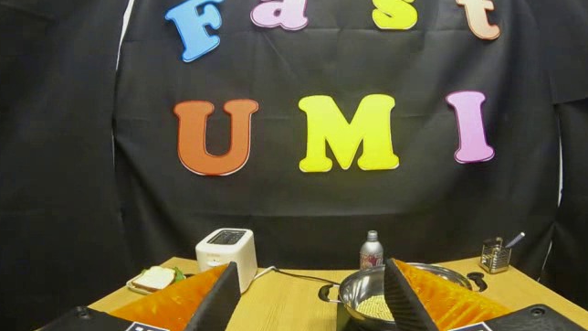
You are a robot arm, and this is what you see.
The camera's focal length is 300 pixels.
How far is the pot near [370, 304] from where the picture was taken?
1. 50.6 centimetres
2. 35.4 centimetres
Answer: 1.
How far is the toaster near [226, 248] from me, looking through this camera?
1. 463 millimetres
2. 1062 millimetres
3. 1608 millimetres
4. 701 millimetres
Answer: 4.
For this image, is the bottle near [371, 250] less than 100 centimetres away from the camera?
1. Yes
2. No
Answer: 1.
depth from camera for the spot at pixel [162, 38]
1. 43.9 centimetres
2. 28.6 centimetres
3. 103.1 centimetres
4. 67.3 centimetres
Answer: 3.
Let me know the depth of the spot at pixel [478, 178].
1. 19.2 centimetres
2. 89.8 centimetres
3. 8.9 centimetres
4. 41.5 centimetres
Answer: 2.
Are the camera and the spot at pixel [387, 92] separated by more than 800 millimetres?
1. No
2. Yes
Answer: 2.
